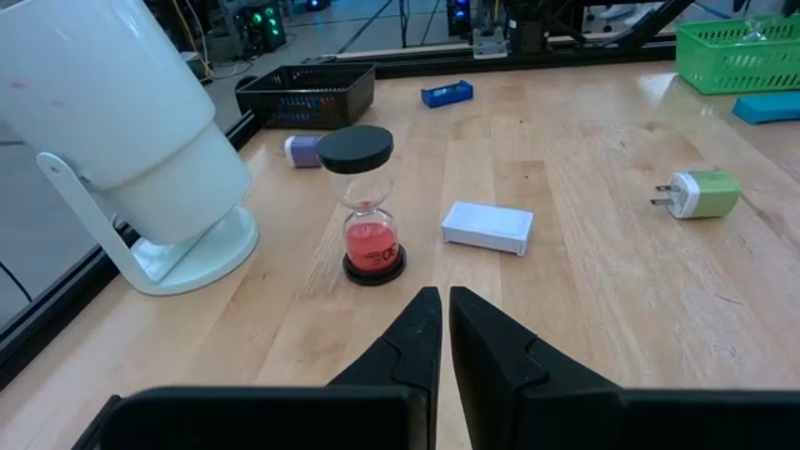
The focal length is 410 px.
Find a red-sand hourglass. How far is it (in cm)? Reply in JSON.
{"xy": [354, 150], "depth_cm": 22.8}
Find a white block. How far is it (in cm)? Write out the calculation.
Location: (481, 225)
Edges: (445, 218), (529, 234)
Size in pixels = sqrt((529 - 445)^2 + (234 - 218)^2) = 86 px
Real size ≈ 6.1 cm
Depth = focal length * real size / size in pixels = 410 * 6.1 / 86 = 29.1 cm
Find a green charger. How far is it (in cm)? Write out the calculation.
Location: (704, 191)
Edges: (696, 171), (696, 218)
Size in pixels = 218 - 171 = 47 px
Real size ≈ 3.3 cm
Depth = focal length * real size / size in pixels = 410 * 3.3 / 47 = 28.8 cm
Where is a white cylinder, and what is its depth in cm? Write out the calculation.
Location: (106, 104)
Edges: (55, 153), (184, 63)
Size in pixels = sqrt((184 - 55)^2 + (153 - 63)^2) = 157 px
Real size ≈ 8.9 cm
Depth = focal length * real size / size in pixels = 410 * 8.9 / 157 = 23.2 cm
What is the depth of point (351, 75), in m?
0.565
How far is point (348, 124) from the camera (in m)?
0.496
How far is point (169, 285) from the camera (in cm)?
29.0
